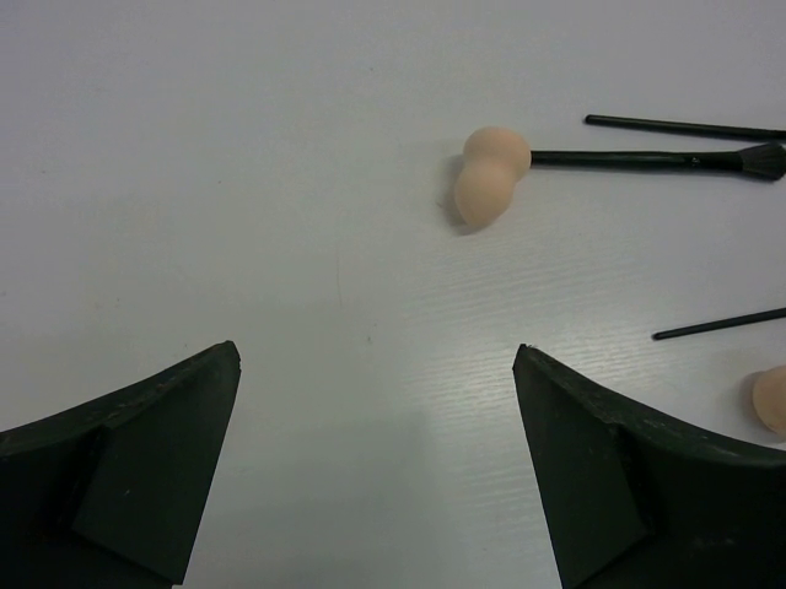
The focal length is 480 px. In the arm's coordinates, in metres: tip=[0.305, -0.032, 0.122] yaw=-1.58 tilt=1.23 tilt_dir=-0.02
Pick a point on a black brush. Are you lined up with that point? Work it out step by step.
Black brush: at (663, 158)
Going straight down, the gripper lands at: (377, 404)
Error right in the image ~ 0.181 m
Error up in the image ~ 0.150 m
Image right, in the arm's axes = (cos(yaw), sin(yaw)) = (cos(-1.58), sin(-1.58)) = (-0.009, -1.000)
Image up, in the arm's axes = (-sin(yaw), cos(yaw)) = (1.000, -0.009)
Move = error right * image right + error up * image up = 0.181 * (-0.009, -1.000) + 0.150 * (1.000, -0.009) = (0.148, -0.182) m
Goal = tip + move = (0.305, -0.032) + (0.148, -0.182) = (0.453, -0.214) m
Length of the move = sqrt(0.148**2 + (-0.182)**2) = 0.235 m
Lined up (within 0.02 m)? 0.235 >= 0.02, so no
